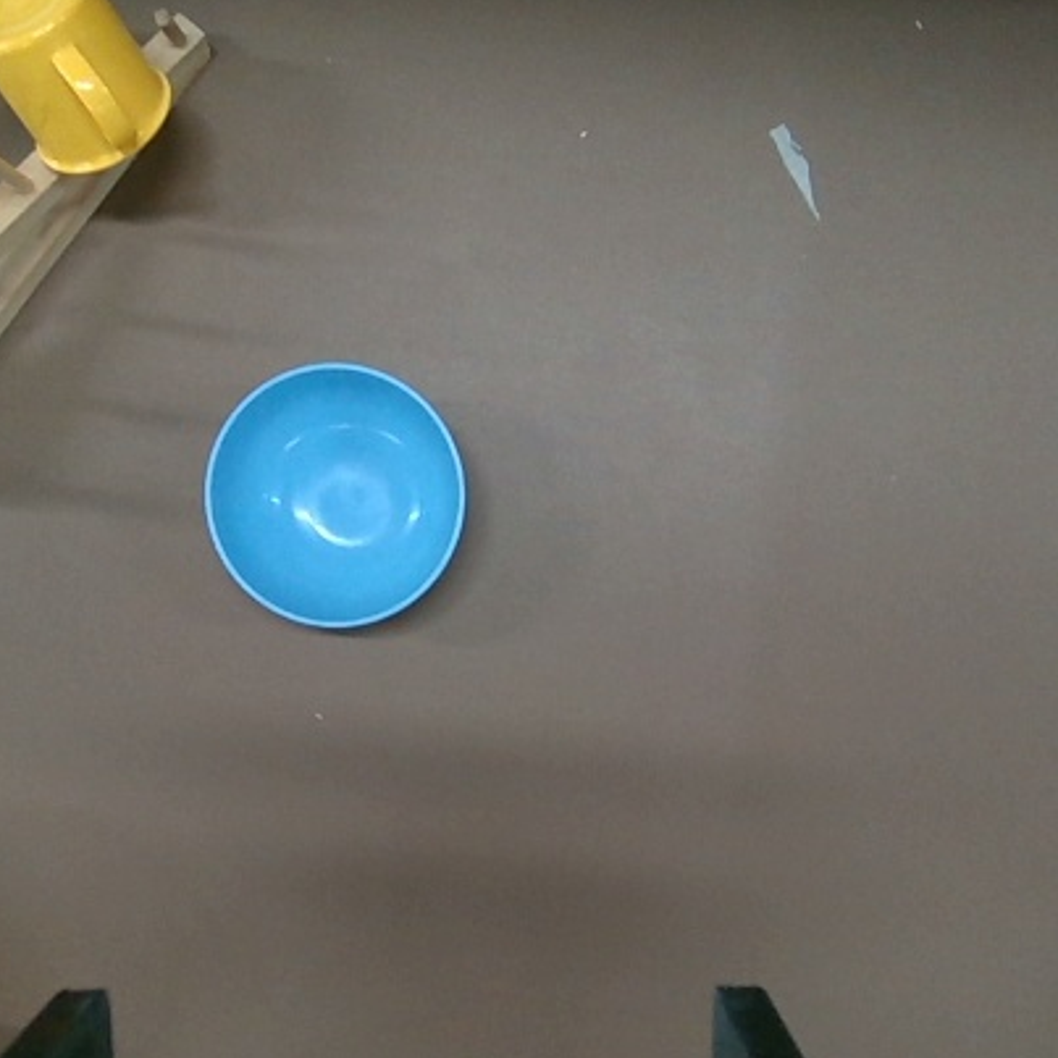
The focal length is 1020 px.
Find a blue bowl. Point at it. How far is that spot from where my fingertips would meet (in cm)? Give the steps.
Where the fingertips would meet: pixel (417, 1008), depth ≈ 16.4 cm
Blue bowl: pixel (334, 486), depth ≈ 55.6 cm
Forward = object depth − fingertip depth = 55.6 − 16.4 = 39.2 cm
Right of the fingertips ≈ -7.0 cm
Down from the fingertips ≈ -13.7 cm
Straight-line distance = √(forward² + right² + down²) = √(39.2² + (-7.0)² + (-13.7)²) = 42.1 cm
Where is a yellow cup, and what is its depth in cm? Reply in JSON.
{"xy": [48, 40], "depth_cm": 44.2}
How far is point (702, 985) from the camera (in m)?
0.580
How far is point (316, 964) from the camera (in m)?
0.593
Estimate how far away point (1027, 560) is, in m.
0.551
